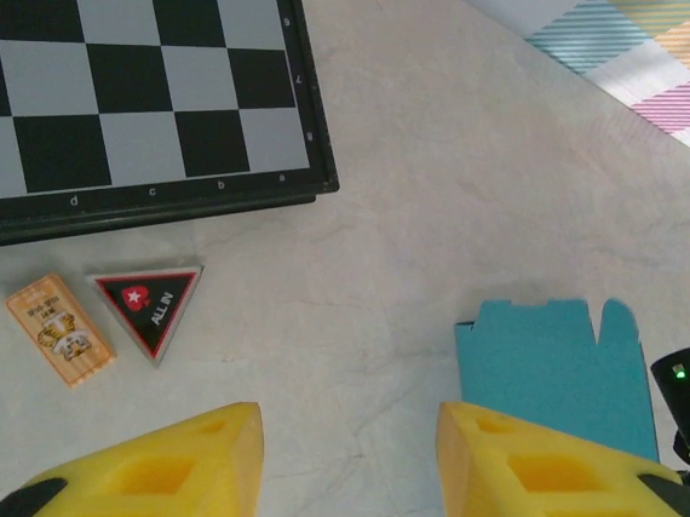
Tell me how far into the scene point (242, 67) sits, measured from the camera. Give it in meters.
0.298 meters.

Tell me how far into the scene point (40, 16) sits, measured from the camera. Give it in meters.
0.247 meters.

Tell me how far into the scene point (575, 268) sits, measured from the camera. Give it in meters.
0.495 meters.

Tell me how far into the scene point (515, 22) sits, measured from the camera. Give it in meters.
0.477 meters.

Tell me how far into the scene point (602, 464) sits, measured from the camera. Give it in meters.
0.067 meters.

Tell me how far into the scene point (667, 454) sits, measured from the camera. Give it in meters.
0.541 meters.

